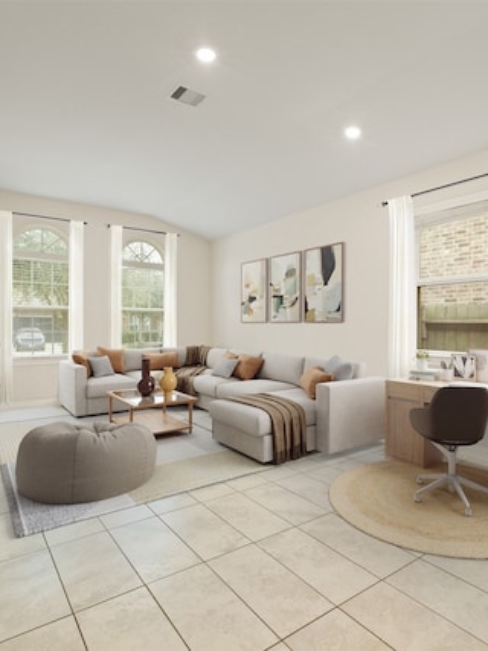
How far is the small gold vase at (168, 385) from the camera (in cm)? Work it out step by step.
Endpoints: (166, 366), (170, 400)
True span ≈ 37.9 cm
Span in pixels = √((170 − 166)² + (400 − 366)²) = 34 px
Focal length ≈ 410 px
Depth = focal length × true span ÷ span in pixels = 410 × 37.9 ÷ 34 = 457.0 cm
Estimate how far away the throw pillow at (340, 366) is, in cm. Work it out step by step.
Endpoints: (322, 367), (354, 367)
True span ≈ 34.0 cm
Span in pixels = 354 − 322 = 32 px
Depth = focal length × true span ÷ span in pixels = 410 × 34.0 ÷ 32 = 435.6 cm
